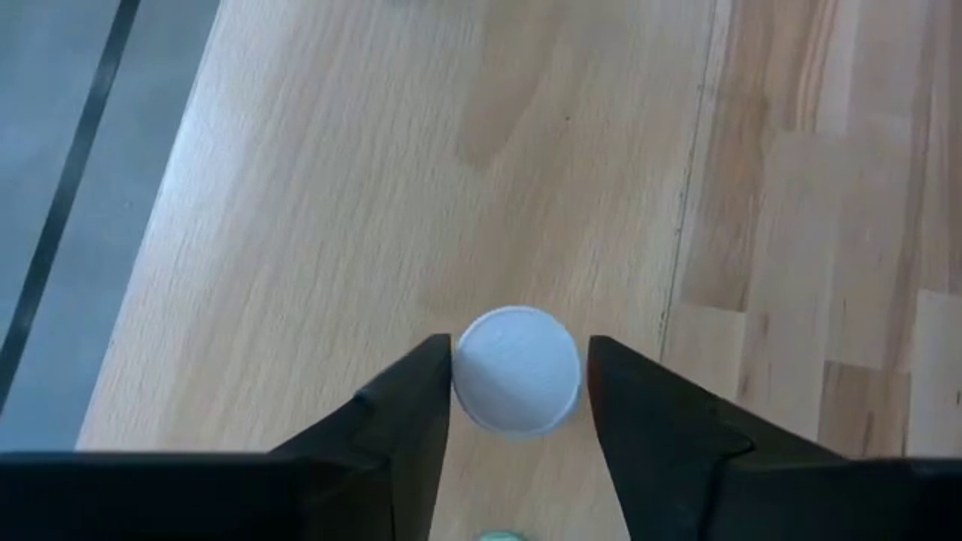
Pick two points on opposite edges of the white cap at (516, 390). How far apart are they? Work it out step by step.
True size ~ 2.5 cm
Opposite edges: (516, 307), (516, 436)
Size in the image = 436 - 307 = 129 px
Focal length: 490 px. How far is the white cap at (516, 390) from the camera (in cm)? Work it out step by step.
Distance from the camera = focal length * true size / size in the image = 490 * 2.5 / 129 = 9.5 cm
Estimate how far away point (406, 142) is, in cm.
17.8
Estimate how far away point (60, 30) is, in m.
1.515
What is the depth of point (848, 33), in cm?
30.5
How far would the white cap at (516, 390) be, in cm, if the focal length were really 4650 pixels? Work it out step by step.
Distance from the camera = focal length * true size / size in the image = 4650 * 2.5 / 129 = 90.1 cm
